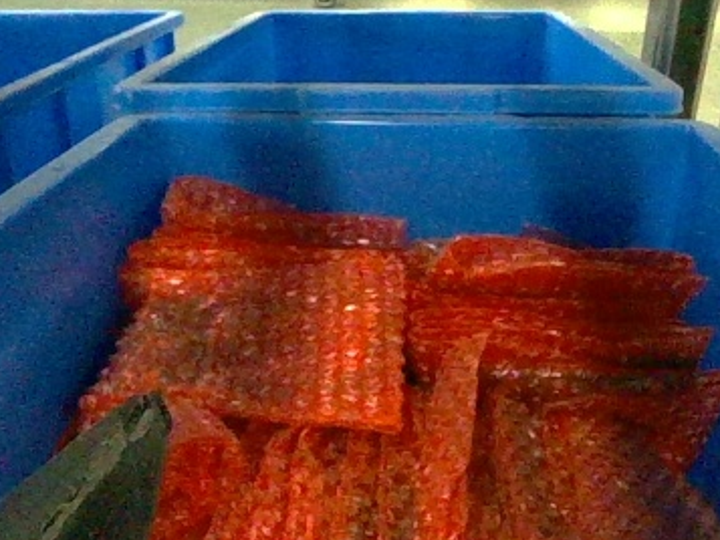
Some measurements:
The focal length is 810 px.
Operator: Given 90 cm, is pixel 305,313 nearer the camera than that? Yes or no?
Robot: yes
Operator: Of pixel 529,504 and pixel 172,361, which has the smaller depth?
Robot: pixel 529,504
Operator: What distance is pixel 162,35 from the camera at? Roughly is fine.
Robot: approximately 87 cm
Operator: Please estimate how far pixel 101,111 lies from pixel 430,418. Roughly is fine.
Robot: approximately 51 cm
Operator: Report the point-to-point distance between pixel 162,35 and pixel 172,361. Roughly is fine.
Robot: approximately 59 cm
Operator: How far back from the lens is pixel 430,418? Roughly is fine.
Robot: approximately 34 cm
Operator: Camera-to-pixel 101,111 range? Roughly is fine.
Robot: approximately 73 cm
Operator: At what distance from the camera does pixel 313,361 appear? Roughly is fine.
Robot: approximately 36 cm
